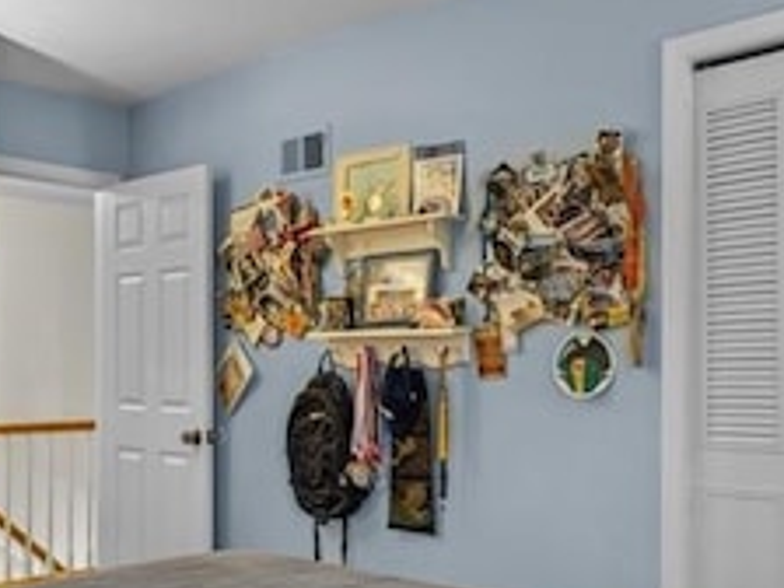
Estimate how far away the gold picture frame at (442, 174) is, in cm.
369.5
